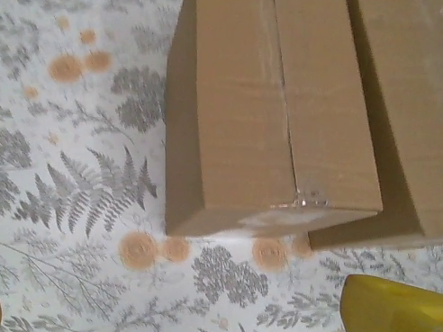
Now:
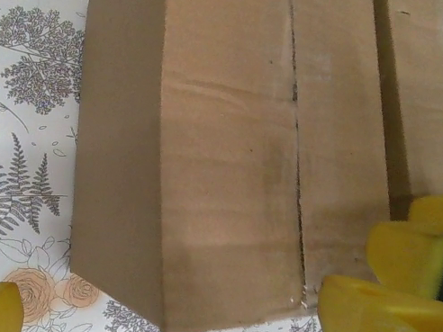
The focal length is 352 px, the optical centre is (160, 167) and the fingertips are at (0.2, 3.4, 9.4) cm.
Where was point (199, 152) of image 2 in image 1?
[221, 117]
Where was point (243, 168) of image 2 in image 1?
[250, 124]
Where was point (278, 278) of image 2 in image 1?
[278, 185]
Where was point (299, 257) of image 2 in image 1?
[292, 174]
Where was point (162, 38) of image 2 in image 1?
[196, 60]
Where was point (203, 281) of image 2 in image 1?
[227, 182]
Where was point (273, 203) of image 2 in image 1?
[271, 143]
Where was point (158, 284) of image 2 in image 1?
[200, 184]
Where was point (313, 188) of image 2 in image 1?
[301, 134]
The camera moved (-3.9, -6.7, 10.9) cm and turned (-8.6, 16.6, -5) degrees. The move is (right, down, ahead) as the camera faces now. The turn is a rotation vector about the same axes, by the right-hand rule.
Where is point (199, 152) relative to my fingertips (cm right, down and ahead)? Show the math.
Same point in image 1: (221, 117)
Lens distortion: small
Corrected for the turn = (221, 117) rotated by (8.6, -16.6, 5) degrees = (125, 63)
Disparity in y = 63 - 152 = -89 px
Pixels from centre = 63 - 167 = -104 px
Depth = (focal length × move down - pixels from centre × move ahead) / disparity = (352 × (-6.7) - (-104) × 10.9) / (-89) = (-2358.4 - (-1133.6)) / (-89) = -1224.8 / (-89) = 13.8 cm
Right of the camera = (x - centre x) × depth / focal length = (199 - 160) × 13.8 / 352 = 1.5 cm
Down from the camera = (y - centre y) × depth / focal length = (152 - 167) × 13.8 / 352 = -0.6 cm
Offset = (right, down, depth) - fingertips = (1.5, -0.6, 13.8) - (0.2, 3.4, 9.4) = (1.3, -4.0, 4.4) cm
If I closed now, would that point be between the fingertips? no
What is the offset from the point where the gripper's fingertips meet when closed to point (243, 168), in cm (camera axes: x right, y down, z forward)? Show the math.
Same point in image 1: (250, 124)
Lens distortion: small
Corrected for the turn = (250, 124) rotated by (8.6, -16.6, 5) degrees = (153, 75)
Disparity in y = 75 - 168 = -93 px
Pixels from centre = 75 - 167 = -92 px
Depth = (focal length × move down - pixels from centre × move ahead) / disparity = (352 × (-6.7) - (-92) × 10.9) / (-93) = (-2358.4 - (-1002.8)) / (-93) = -1355.6 / (-93) = 14.6 cm
Right of the camera = (x - centre x) × depth / focal length = (243 - 160) × 14.6 / 352 = 3.4 cm
Down from the camera = (y - centre y) × depth / focal length = (168 - 167) × 14.6 / 352 = 0.0 cm
Offset = (right, down, depth) - fingertips = (3.4, 0.0, 14.6) - (0.2, 3.4, 9.4) = (3.2, -3.4, 5.2) cm
If I closed now, would that point be between the fingertips? no
